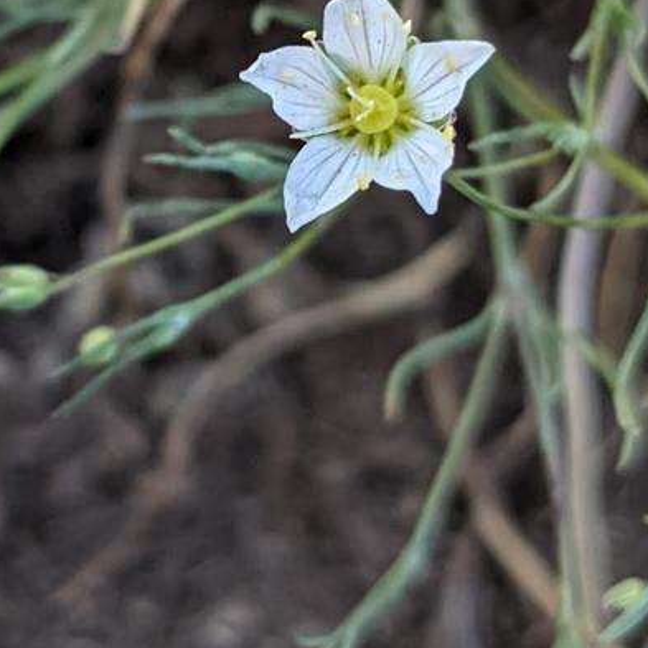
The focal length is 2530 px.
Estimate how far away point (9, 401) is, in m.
0.21
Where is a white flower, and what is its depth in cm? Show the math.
Position in the image: (363, 106)
Edge pixels: (295, 231), (401, 15)
Size in the image = √((401 − 295)² + (231 − 15)²) = 241 px
Actual size ≈ 1.4 cm
Depth = focal length × actual size ÷ size in the image = 2530 × 1.4 ÷ 241 = 14.7 cm
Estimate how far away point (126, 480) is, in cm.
21.2
